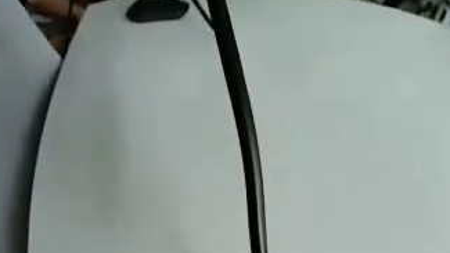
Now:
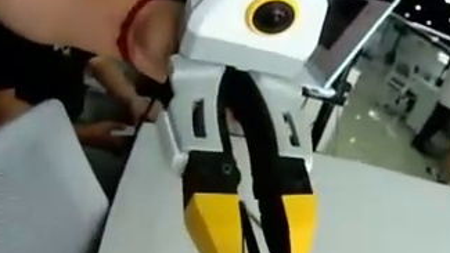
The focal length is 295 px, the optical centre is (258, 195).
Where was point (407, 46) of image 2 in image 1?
out of view
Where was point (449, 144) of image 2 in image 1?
[416, 7]
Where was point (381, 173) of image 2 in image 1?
[339, 2]
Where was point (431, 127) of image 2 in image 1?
out of view
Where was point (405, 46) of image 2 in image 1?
out of view
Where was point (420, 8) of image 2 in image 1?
out of view
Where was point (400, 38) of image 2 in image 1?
out of view
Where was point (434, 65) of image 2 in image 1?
out of view
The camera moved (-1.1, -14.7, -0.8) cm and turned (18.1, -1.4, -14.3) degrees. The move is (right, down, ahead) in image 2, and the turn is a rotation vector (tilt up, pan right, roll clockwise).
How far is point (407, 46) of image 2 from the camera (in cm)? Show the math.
In image 1: out of view, so can't triangulate
Estimated depth ≈ 418.1 cm
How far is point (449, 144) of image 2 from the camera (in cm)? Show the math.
In image 1: (416, 7)
Lens distortion: too large to triangulate
Estimated depth ≈ 314.9 cm
